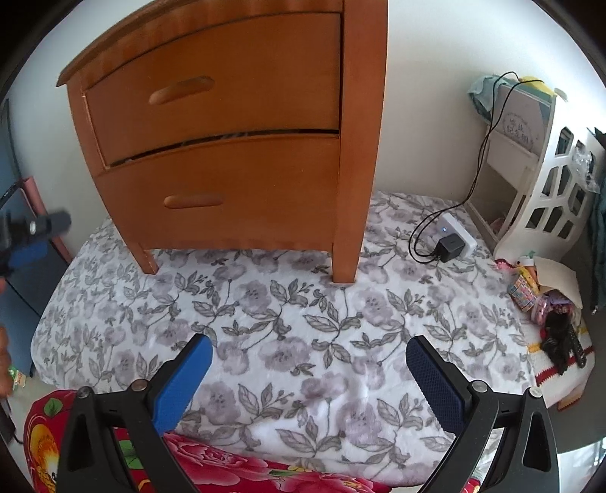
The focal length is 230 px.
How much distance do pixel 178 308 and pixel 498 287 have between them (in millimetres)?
696

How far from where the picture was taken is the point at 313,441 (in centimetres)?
25.2

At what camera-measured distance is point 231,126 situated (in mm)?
236

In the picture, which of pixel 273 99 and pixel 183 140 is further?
pixel 183 140

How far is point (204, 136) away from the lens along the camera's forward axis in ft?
0.80

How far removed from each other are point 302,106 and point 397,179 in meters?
0.52

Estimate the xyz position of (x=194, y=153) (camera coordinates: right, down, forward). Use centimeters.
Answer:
(-14.2, -14.3, 24.6)

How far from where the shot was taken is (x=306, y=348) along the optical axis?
349mm

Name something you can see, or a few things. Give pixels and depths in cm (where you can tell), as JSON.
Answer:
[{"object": "floral blanket", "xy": [303, 322], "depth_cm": 37.9}, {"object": "red flowered cloth", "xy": [227, 467]}, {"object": "white cut-out shelf", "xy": [549, 182]}, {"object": "brown wooden nightstand", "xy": [235, 152], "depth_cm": 24.8}]

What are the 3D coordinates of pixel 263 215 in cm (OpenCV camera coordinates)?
(-6.1, -7.2, 31.9)

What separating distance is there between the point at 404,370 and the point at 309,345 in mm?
157

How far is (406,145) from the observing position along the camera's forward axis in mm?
559

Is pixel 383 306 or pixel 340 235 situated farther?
pixel 383 306

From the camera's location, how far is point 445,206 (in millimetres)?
605

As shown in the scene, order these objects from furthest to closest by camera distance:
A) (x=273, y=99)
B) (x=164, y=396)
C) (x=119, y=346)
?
(x=119, y=346)
(x=273, y=99)
(x=164, y=396)

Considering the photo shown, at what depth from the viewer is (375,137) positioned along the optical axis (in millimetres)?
233

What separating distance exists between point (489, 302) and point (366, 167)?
0.39 metres

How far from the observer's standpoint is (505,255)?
1.451 ft
